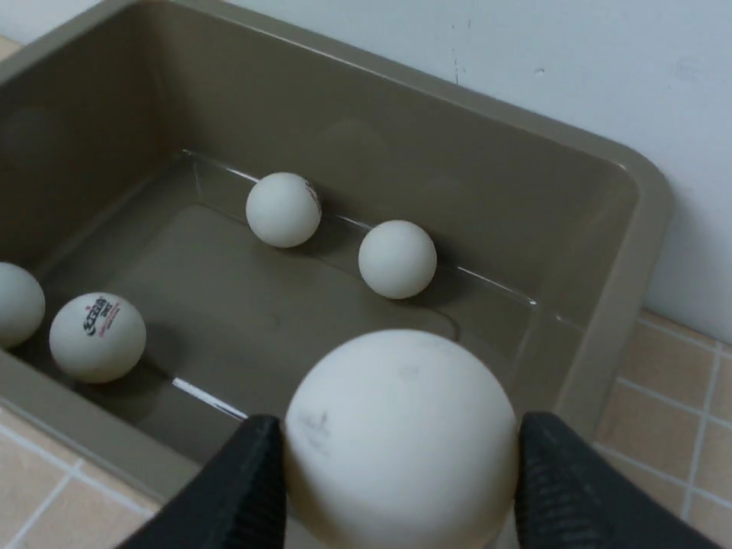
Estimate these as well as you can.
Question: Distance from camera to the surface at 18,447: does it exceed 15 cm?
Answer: Yes.

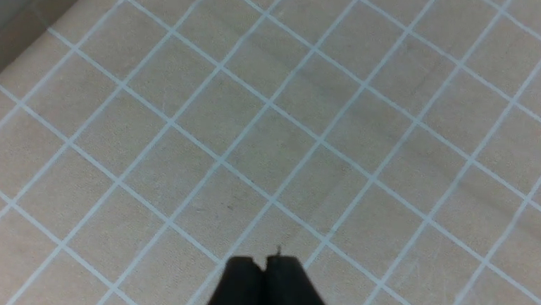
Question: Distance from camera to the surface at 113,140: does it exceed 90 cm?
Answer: No.

